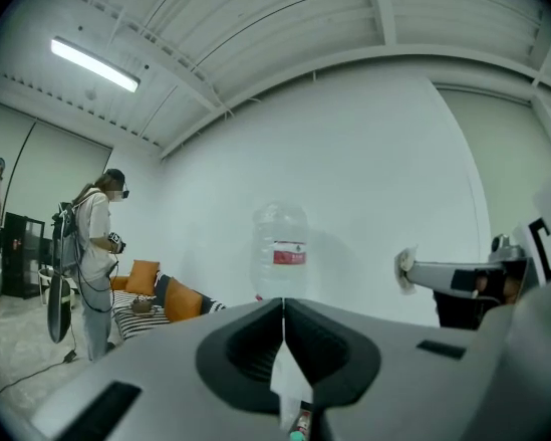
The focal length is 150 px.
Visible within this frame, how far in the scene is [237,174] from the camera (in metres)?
1.336

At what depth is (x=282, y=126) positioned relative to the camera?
3.940 ft

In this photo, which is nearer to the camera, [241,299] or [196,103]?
[241,299]

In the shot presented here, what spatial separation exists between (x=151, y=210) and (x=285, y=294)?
3.038 m

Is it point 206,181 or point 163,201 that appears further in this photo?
point 163,201

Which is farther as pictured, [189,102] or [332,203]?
[189,102]

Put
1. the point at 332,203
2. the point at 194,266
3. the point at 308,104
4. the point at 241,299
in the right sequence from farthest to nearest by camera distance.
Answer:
1. the point at 194,266
2. the point at 308,104
3. the point at 241,299
4. the point at 332,203

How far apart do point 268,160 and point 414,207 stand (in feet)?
3.432

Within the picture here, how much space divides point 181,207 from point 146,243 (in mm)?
1354

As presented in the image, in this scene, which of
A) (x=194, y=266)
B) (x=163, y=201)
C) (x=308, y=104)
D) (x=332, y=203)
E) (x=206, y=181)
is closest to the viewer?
(x=332, y=203)

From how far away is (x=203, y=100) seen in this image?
4.692 ft

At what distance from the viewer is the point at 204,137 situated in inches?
77.29

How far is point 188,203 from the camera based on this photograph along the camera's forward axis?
5.583 feet

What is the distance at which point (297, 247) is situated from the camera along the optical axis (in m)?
0.648

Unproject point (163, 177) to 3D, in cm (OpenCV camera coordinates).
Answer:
(-218.0, -84.0, 254.7)

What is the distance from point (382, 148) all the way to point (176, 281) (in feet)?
6.506

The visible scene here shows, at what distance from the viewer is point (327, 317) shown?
69mm

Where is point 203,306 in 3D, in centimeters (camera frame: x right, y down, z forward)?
(-60.3, 70.5, 108.9)

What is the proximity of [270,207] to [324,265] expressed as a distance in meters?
0.432

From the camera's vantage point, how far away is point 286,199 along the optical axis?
100.6 centimetres

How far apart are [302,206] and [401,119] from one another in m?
0.912

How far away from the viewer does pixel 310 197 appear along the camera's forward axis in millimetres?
920

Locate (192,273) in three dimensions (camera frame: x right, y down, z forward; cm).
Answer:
(-83.6, 52.5, 137.3)
